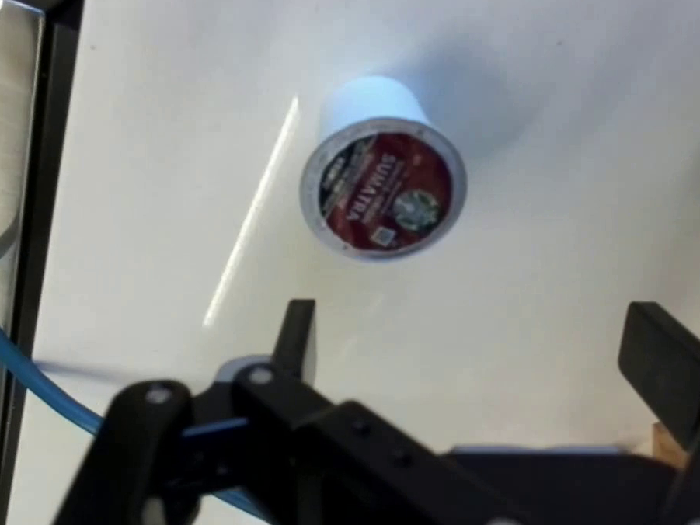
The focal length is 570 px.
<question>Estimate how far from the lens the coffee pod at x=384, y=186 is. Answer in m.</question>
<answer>I'd say 0.167 metres.</answer>
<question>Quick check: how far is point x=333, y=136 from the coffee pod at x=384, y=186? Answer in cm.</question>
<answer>Estimated: 2.2 centimetres.</answer>
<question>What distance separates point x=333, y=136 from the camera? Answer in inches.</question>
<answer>Its depth is about 6.1 inches.</answer>
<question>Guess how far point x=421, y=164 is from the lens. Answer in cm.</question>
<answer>Somewhere near 16.3 centimetres.</answer>
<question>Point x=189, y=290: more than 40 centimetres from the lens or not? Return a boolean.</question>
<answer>false</answer>
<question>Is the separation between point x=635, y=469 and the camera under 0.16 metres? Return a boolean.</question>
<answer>true</answer>
